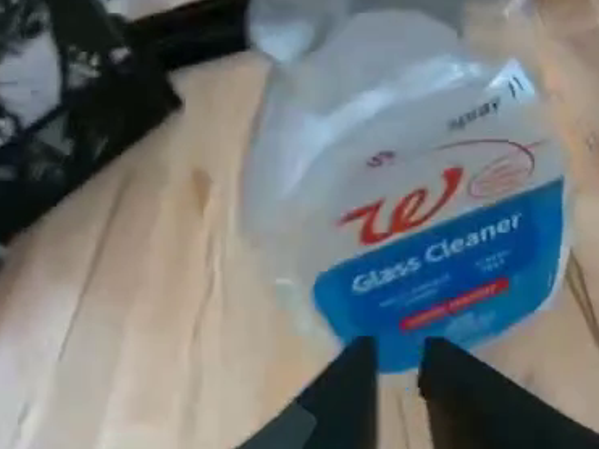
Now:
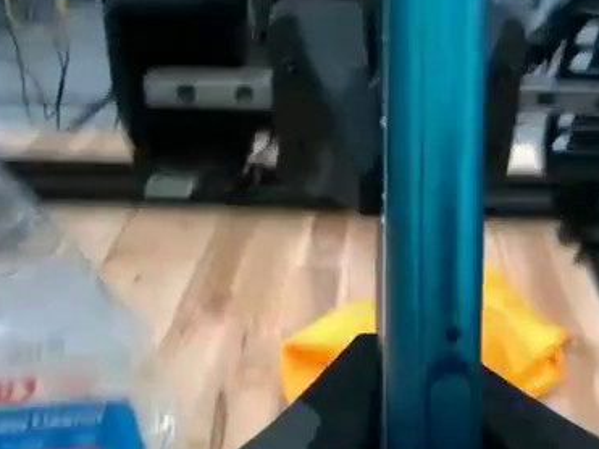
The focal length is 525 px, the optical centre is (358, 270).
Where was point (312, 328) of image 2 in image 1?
out of view
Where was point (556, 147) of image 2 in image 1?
out of view
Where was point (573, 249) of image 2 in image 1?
out of view
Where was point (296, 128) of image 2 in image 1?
out of view
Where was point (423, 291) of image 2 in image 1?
moved
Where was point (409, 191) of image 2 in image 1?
moved
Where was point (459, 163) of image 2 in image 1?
moved
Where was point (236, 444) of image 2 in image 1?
out of view
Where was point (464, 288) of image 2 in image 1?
moved
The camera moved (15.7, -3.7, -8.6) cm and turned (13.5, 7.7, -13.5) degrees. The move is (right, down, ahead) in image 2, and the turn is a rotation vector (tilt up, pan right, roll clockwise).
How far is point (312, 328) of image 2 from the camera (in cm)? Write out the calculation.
Same point in image 1: out of view, so can't triangulate
Depth by eye ≈ 37.8 cm
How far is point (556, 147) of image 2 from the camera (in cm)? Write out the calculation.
Same point in image 1: out of view, so can't triangulate
Depth by eye ≈ 19.8 cm
